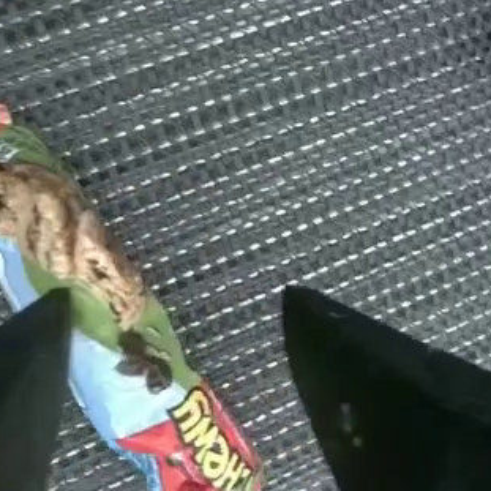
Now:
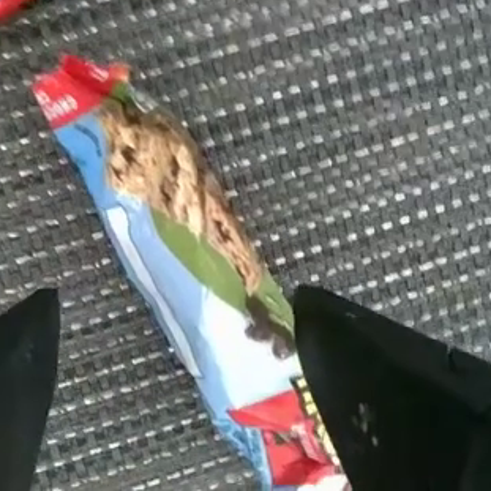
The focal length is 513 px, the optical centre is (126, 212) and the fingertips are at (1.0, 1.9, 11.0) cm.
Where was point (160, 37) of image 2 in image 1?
[36, 68]
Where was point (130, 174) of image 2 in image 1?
[1, 218]
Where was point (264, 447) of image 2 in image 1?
[157, 469]
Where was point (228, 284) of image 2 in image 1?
[98, 324]
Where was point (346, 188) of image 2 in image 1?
[229, 207]
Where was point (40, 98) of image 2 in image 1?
out of view
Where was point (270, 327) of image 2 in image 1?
[147, 360]
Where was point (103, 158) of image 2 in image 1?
out of view
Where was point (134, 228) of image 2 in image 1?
[9, 268]
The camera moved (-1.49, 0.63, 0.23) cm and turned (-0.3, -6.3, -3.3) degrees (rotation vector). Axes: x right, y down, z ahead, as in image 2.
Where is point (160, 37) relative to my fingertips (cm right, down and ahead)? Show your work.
Same point in image 1: (36, 68)
Lens distortion: small
Without the rotation = (36, 68) rotated by (0.3, 6.3, 3.3) degrees = (102, 64)
Disparity in x = 102 - 160 = -58 px
Pixels from centre = 102 - 126 = -24 px
Depth = (focal length * move right - pixels from centre * move ahead) / disparity = (513 * (-1.49) - (-24) * 0.23) / (-58) = (-764.37 - (-5.52)) / (-58) = -758.85 / (-58) = 13.1 cm
Right of the camera = (x - centre x) * depth / focal length = (160 - 126) * 13.1 / 513 = 0.9 cm
Down from the camera = (y - centre y) * depth / focal length = (37 - 212) * 13.1 / 513 = -4.5 cm
Offset = (right, down, depth) - fingertips = (0.9, -4.5, 13.1) - (1.0, 1.9, 11.0) = (-0.1, -6.4, 2.1) cm
Is that point where the fingertips would close? no
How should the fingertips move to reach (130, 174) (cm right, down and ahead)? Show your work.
Same point in image 1: (1, 218)
Lens distortion: small
Without the rotation = (1, 218) rotated by (0.3, 6.3, 3.3) degrees = (59, 210)
Disparity in x = 59 - 130 = -71 px
Pixels from centre = 59 - 126 = -67 px
Depth = (focal length * move right - pixels from centre * move ahead) / disparity = (513 * (-1.49) - (-67) * 0.23) / (-71) = (-764.37 - (-15.41)) / (-71) = -748.96 / (-71) = 10.5 cm
Right of the camera = (x - centre x) * depth / focal length = (130 - 126) * 10.5 / 513 = 0.1 cm
Down from the camera = (y - centre y) * depth / focal length = (174 - 212) * 10.5 / 513 = -0.8 cm
Offset = (right, down, depth) - fingertips = (0.1, -0.8, 10.5) - (1.0, 1.9, 11.0) = (-0.9, -2.7, -0.5) cm
Is that point where the fingertips would close? no
